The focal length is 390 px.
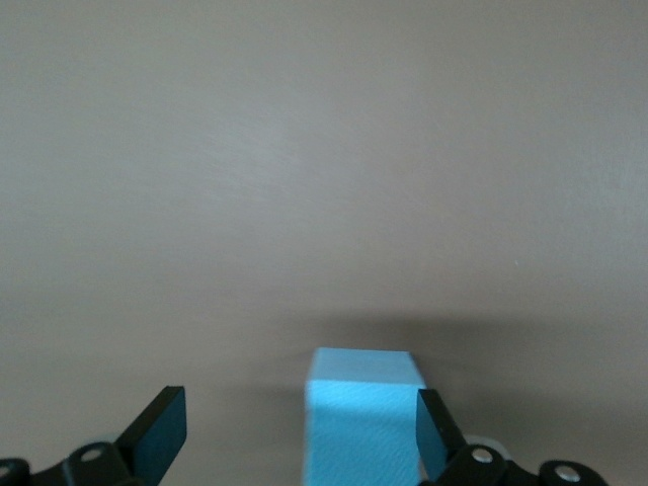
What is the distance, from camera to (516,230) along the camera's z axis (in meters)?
0.248

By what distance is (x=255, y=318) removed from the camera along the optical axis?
10.17 inches

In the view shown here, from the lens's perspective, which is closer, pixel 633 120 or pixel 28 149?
pixel 633 120

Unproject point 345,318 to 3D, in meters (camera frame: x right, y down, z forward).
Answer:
(0.012, 0.046, 0.255)

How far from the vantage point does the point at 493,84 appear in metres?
0.246

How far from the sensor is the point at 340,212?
0.830ft

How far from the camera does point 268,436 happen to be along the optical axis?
0.260 metres

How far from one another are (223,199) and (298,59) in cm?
10.3

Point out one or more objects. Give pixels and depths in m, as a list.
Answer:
- blue block (362,420): 0.183 m

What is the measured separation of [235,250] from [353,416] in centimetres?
13.0

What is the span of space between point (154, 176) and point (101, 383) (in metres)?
0.145

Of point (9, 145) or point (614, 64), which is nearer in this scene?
point (614, 64)

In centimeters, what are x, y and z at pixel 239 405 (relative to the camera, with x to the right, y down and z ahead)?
(-5.8, 10.5, 26.1)

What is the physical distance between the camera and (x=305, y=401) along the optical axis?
0.257 meters

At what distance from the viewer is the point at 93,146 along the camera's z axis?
261 millimetres

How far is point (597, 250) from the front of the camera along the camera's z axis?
9.67 inches

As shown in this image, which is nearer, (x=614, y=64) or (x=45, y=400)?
(x=614, y=64)
